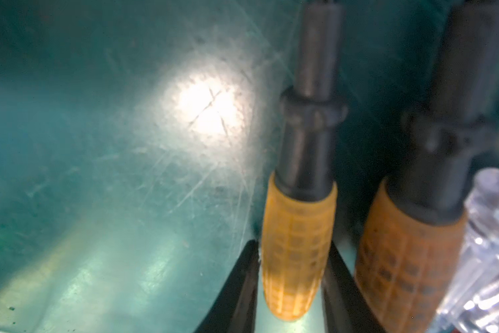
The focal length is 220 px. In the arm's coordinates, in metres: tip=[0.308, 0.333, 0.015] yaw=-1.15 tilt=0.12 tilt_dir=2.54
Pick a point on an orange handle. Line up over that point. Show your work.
Orange handle: at (281, 259)
Going straight down, the gripper lands at: (293, 264)
Offset right in the picture ≈ -0.004 m
Offset up in the picture ≈ 0.024 m
Picture right, in the arm's axes = (cos(yaw), sin(yaw)) = (cos(-1.15), sin(-1.15)) = (0.408, -0.913)
Picture up, in the arm's axes = (-sin(yaw), cos(yaw)) = (0.913, 0.408)
Move = offset right * picture right + offset up * picture up = -0.004 * (0.408, -0.913) + 0.024 * (0.913, 0.408) = (0.020, 0.013) m
Target = tip + move = (0.308, 0.333) + (0.020, 0.013) = (0.328, 0.346) m
Length of the move = sqrt(0.020^2 + 0.013^2) = 0.024 m
Lined up to begin with (within 0.02 m)? 0.024 >= 0.02, so no
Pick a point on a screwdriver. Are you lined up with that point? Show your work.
Screwdriver: at (410, 245)
Going straight down, the gripper lands at: (293, 264)
Offset right in the picture ≈ 0.031 m
Offset up in the picture ≈ 0.039 m
Picture right, in the arm's axes = (cos(yaw), sin(yaw)) = (cos(-1.15), sin(-1.15)) = (0.408, -0.913)
Picture up, in the arm's axes = (-sin(yaw), cos(yaw)) = (0.913, 0.408)
Move = offset right * picture right + offset up * picture up = 0.031 * (0.408, -0.913) + 0.039 * (0.913, 0.408) = (0.048, -0.012) m
Target = tip + move = (0.308, 0.333) + (0.048, -0.012) = (0.356, 0.321) m
Length of the move = sqrt(0.048^2 + (-0.012)^2) = 0.049 m
Lined up (within 0.02 m)? 0.049 >= 0.02, so no
